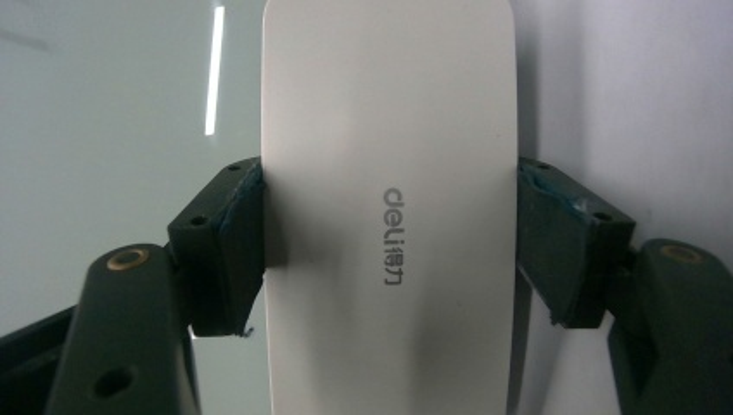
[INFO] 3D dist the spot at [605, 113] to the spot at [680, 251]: 41 millimetres
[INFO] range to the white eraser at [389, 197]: 94 millimetres
